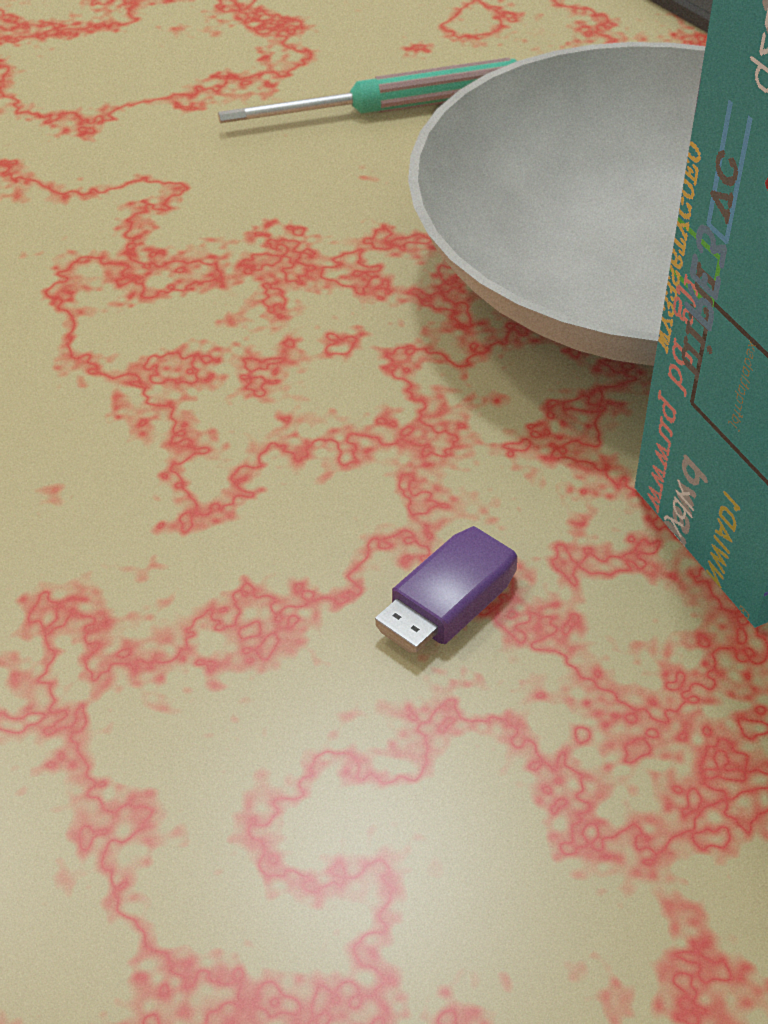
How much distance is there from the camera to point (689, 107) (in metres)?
0.512

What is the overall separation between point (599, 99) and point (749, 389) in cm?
20.5

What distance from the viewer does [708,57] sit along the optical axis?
31.5cm

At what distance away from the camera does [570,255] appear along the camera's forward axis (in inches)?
19.05

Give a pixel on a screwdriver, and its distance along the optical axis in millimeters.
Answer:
[384,92], 544 millimeters

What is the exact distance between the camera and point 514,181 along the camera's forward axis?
50.0 centimetres

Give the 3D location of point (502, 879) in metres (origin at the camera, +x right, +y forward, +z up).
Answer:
(0.027, 0.333, -0.084)

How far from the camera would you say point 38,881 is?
0.334 meters

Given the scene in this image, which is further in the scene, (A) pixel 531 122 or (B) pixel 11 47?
(B) pixel 11 47

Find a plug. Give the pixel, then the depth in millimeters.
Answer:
(447, 590), 378 millimeters

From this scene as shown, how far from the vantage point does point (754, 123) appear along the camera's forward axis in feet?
1.012

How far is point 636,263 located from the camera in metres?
0.481

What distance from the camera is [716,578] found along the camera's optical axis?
1.279ft

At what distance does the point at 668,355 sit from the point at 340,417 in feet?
0.355

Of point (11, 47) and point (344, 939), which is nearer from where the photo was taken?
point (344, 939)

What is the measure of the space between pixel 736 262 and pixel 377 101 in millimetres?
248

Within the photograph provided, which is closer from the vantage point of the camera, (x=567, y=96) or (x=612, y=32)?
(x=567, y=96)

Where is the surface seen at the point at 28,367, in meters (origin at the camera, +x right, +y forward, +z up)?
(-0.111, 0.455, 0.045)

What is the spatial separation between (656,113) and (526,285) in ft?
0.306
